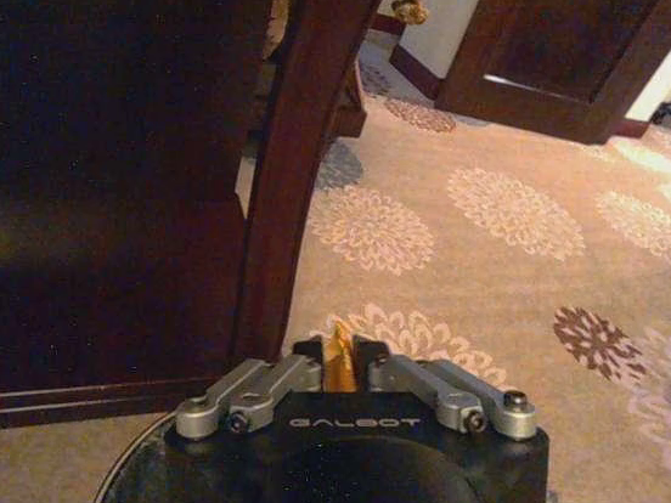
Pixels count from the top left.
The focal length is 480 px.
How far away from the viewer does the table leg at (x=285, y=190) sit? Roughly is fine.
The z-distance from the camera to the table leg at (x=285, y=190) is 54 cm.
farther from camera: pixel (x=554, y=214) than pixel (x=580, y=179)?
No
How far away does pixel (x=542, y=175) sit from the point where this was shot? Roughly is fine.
The depth at pixel (x=542, y=175) is 167 cm.
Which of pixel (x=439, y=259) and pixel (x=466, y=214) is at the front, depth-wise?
Out of pixel (x=439, y=259) and pixel (x=466, y=214), closest to the camera is pixel (x=439, y=259).
